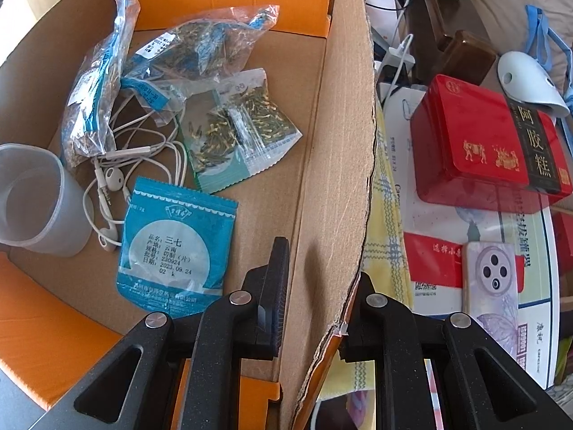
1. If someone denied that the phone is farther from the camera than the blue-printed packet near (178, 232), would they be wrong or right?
wrong
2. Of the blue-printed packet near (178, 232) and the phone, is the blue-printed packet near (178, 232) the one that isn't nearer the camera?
no
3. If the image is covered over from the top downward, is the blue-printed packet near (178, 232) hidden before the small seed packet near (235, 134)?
no
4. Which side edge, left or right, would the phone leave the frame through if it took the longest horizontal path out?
left
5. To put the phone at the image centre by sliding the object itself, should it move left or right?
left
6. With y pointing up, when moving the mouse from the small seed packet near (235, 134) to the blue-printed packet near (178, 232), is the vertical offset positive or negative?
negative
